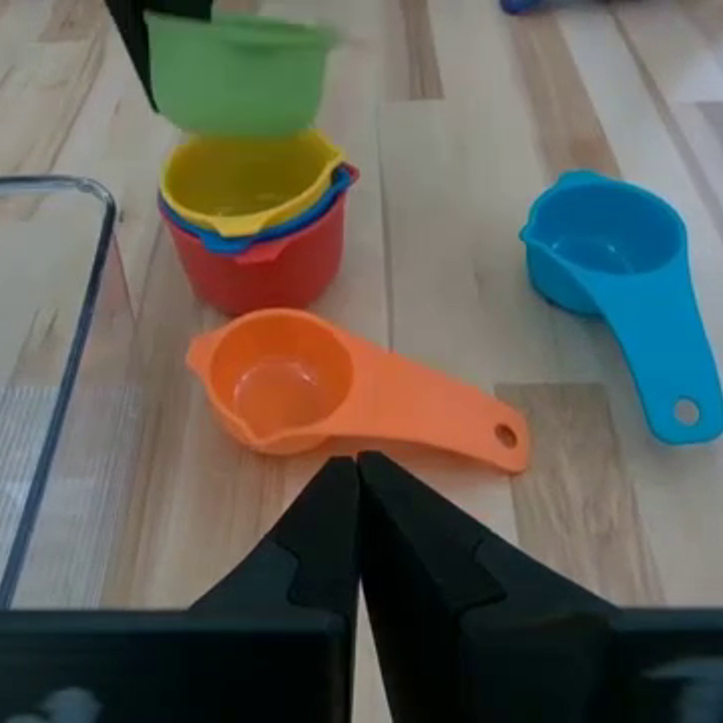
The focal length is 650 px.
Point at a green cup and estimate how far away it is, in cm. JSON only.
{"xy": [237, 63], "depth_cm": 23.7}
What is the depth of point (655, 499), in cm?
23.9
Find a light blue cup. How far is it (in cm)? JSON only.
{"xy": [603, 233], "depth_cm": 30.7}
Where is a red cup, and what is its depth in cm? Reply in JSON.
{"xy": [278, 274], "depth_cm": 27.7}
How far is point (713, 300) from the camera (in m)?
0.294
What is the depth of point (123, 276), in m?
0.330
